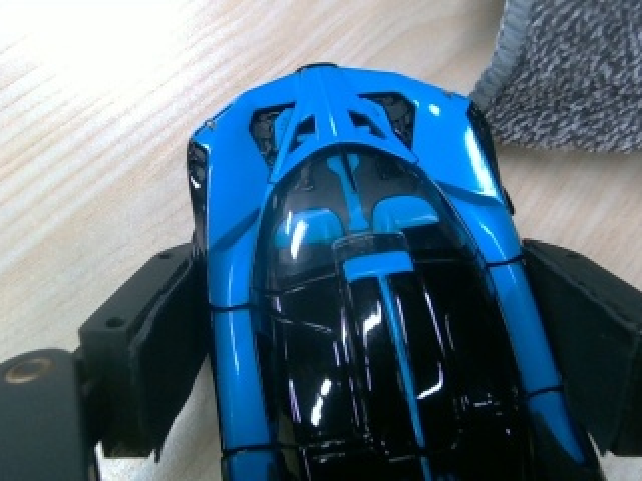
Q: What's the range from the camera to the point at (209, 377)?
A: Around 9.7 centimeters.
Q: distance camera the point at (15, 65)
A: Around 13.2 centimeters.
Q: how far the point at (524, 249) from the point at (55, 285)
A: ~10.8 centimeters
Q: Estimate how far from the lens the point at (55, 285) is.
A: 10.7 centimeters.
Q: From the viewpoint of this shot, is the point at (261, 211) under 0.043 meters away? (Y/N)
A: N.
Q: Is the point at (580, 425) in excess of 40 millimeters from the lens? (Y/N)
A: Y.
